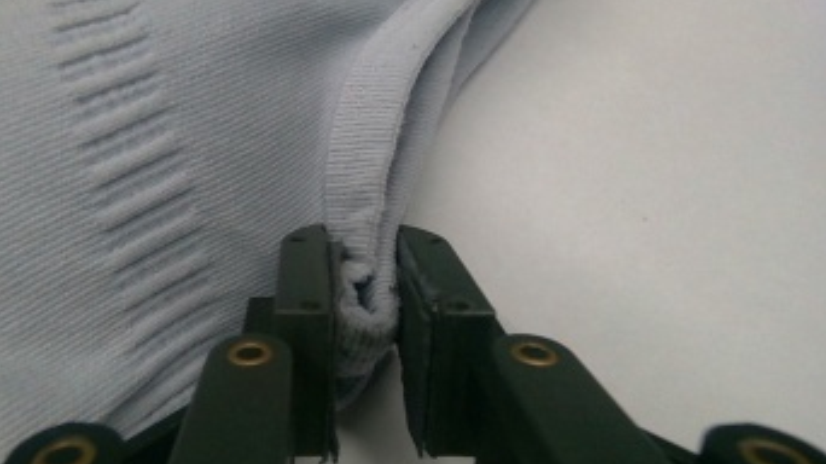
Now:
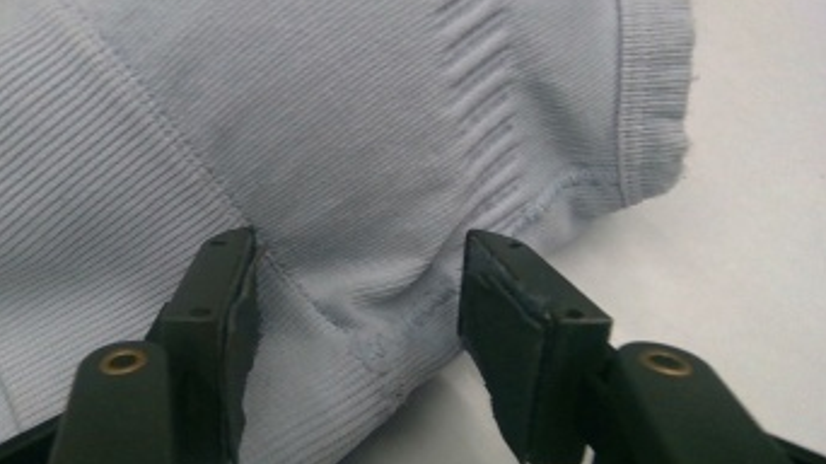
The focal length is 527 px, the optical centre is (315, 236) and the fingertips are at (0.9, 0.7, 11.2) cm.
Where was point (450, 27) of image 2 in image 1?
[103, 164]
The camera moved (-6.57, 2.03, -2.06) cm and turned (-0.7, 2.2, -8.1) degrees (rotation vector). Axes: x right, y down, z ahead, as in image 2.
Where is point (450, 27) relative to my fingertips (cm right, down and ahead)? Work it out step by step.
Match in image 1: (103, 164)
Lens distortion: small
Without the rotation = (103, 164) rotated by (0.7, -2.2, 8.1) degrees = (92, 125)
Parallax in x = 92 - 450 = -358 px
Pixels from centre = 92 - 315 = -223 px
Depth = (focal length * move right - pixels from centre * move ahead) / parallax = (527 * (-6.57) - (-223) * (-2.06)) / (-358) = (-3462.39 - 459.38) / (-358) = -3921.77 / (-358) = 11.0 cm
Right of the camera = (x - centre x) * depth / focal length = (450 - 315) * 11.0 / 527 = 2.8 cm
Down from the camera = (y - centre y) * depth / focal length = (27 - 236) * 11.0 / 527 = -4.4 cm
From the fingertips = (right, down, depth) - fingertips = (2.8, -4.4, 11.0) - (0.9, 0.7, 11.2) = (1.9, -5.1, -0.2) cm
Would closing now pinch that exact spot? no
